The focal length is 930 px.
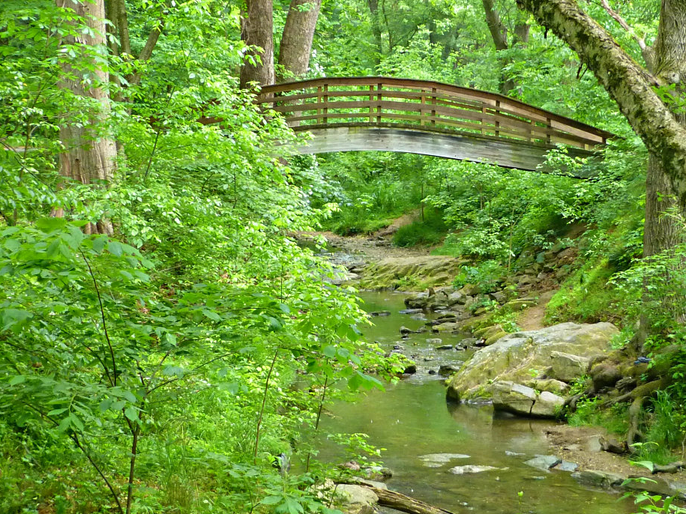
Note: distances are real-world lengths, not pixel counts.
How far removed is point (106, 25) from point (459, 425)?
232 inches

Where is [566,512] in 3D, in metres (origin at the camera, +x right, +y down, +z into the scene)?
(1.93, 2.21, 7.87)

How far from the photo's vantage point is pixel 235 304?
12.2 ft

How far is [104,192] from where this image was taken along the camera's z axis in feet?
23.8

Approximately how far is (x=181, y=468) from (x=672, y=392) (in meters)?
6.99

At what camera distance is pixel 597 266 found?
1517cm

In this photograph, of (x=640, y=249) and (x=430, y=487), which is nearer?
(x=430, y=487)

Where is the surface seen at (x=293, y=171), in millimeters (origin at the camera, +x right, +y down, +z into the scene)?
(-561, -1016, 11359)

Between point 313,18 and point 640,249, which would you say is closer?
point 640,249

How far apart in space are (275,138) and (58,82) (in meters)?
3.78

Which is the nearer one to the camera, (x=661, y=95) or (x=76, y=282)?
(x=76, y=282)

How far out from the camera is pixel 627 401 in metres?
10.8

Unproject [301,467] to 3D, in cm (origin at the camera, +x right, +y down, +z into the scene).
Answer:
(-22, 117, 527)

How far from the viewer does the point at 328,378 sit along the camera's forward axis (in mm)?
3869

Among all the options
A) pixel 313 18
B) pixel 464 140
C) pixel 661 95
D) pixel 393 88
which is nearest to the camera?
pixel 661 95

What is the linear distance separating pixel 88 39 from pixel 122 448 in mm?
4923

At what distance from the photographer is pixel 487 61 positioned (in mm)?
26267

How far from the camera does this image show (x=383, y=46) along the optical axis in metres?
34.6

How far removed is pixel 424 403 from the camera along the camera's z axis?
40.3 feet

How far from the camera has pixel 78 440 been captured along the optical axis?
10.7ft

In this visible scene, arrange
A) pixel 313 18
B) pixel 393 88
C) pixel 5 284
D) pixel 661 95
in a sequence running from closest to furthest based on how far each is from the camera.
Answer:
pixel 5 284 → pixel 661 95 → pixel 313 18 → pixel 393 88

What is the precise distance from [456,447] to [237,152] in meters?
3.96

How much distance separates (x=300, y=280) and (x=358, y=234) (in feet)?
78.7
